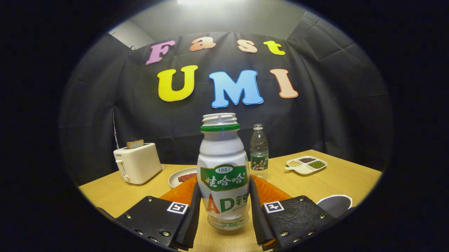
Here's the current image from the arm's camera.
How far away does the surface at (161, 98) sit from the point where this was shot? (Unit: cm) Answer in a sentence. The depth of the surface at (161, 98) is 63.8 centimeters.
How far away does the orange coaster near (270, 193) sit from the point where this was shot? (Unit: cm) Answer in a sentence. The depth of the orange coaster near (270, 193) is 8.7 centimeters.
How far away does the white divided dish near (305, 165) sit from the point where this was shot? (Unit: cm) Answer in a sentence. The depth of the white divided dish near (305, 165) is 34.0 centimeters.
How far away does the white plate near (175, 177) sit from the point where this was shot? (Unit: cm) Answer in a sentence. The depth of the white plate near (175, 177) is 32.0 centimeters.
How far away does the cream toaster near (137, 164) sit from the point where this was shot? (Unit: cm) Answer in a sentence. The depth of the cream toaster near (137, 164) is 30.6 centimeters.
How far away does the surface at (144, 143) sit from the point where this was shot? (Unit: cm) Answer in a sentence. The depth of the surface at (144, 143) is 61.9 centimeters.
